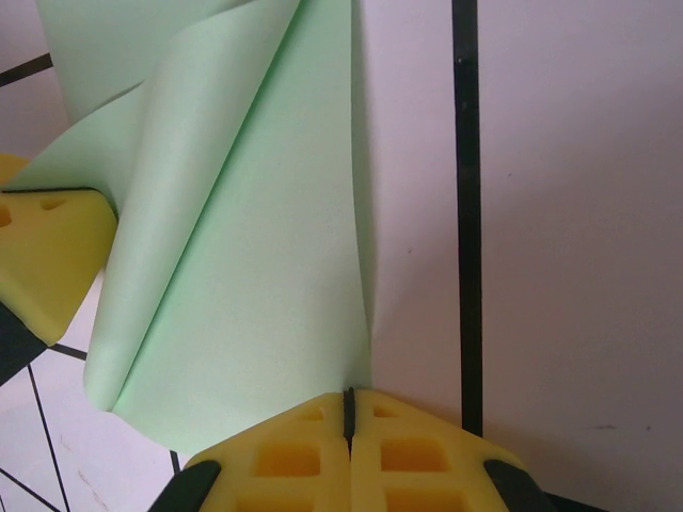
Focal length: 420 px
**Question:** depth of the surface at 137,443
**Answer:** Estimated at 15.3 cm.

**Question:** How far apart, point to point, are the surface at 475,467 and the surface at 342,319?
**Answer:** Best guess: 3.9 cm.

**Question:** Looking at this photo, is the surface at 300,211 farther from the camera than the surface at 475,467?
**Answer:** Yes.

